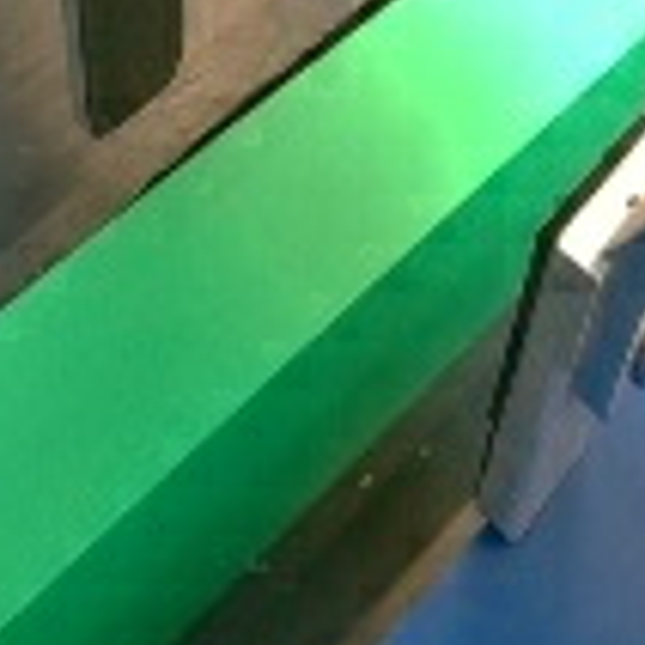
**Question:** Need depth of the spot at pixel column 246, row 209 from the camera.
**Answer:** It's roughly 0.163 meters from the lens.

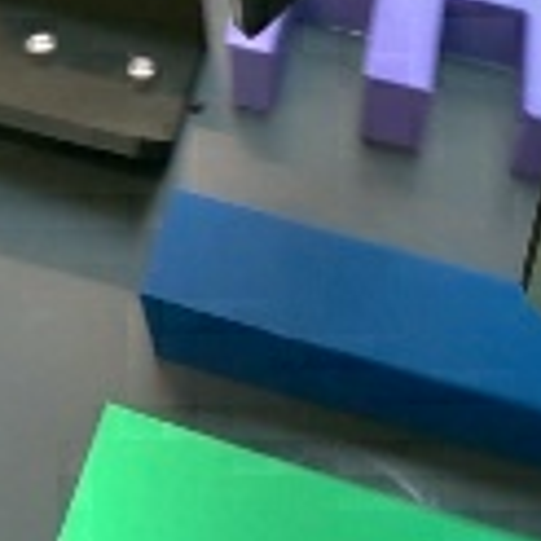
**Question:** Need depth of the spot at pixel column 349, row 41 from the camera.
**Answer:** It's roughly 0.354 meters from the lens.

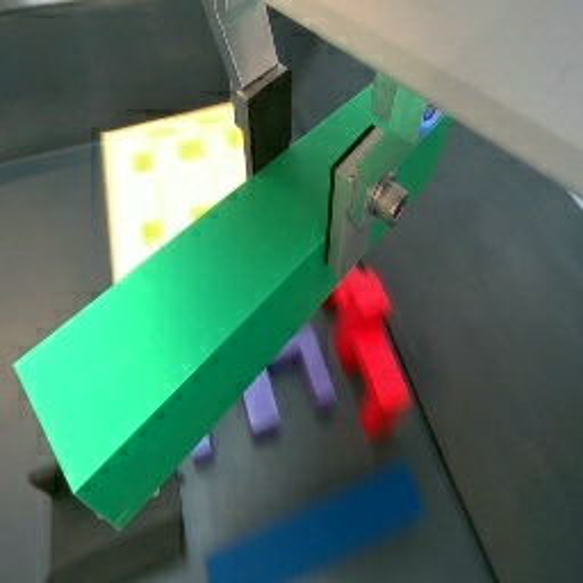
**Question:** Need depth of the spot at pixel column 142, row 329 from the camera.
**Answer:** It's roughly 0.116 meters from the lens.

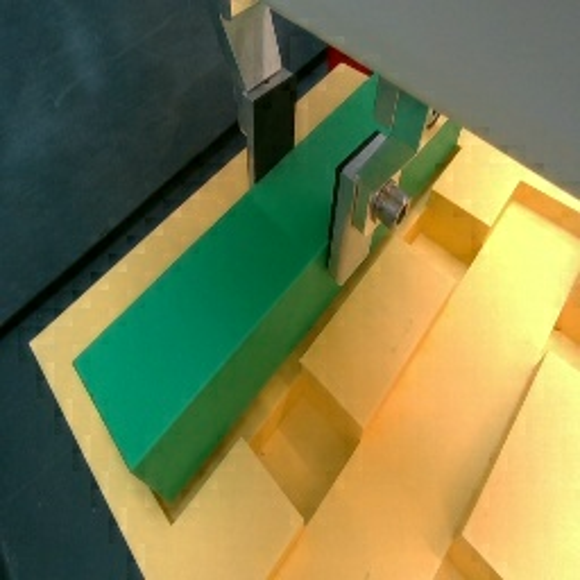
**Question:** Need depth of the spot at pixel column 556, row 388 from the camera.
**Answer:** It's roughly 0.134 meters from the lens.

